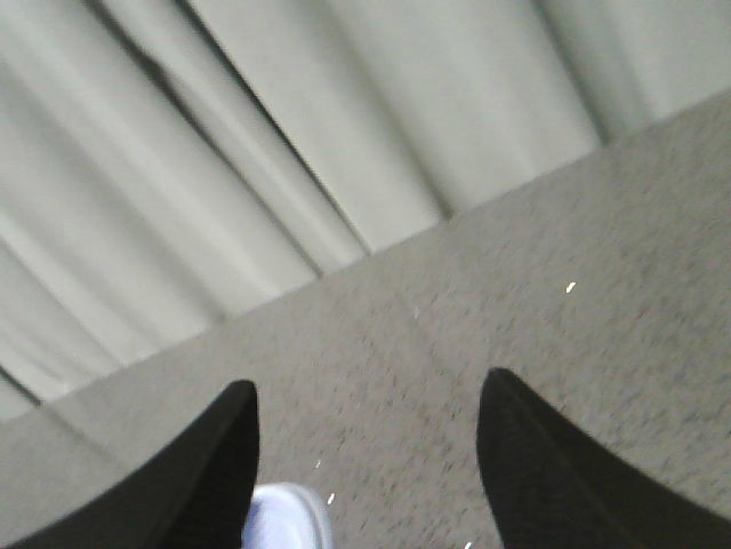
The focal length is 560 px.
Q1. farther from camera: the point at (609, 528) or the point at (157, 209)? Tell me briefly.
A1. The point at (157, 209), by depth.

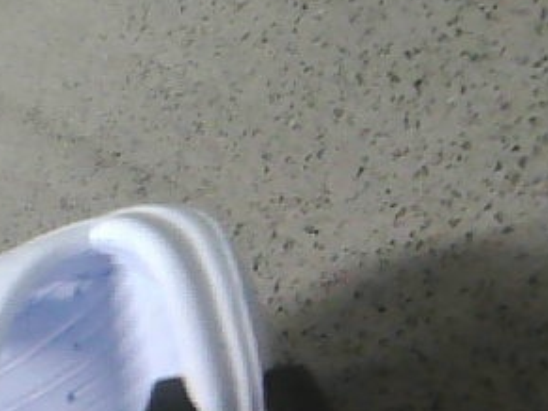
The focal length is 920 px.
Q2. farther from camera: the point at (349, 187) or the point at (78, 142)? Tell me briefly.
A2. The point at (78, 142), by depth.

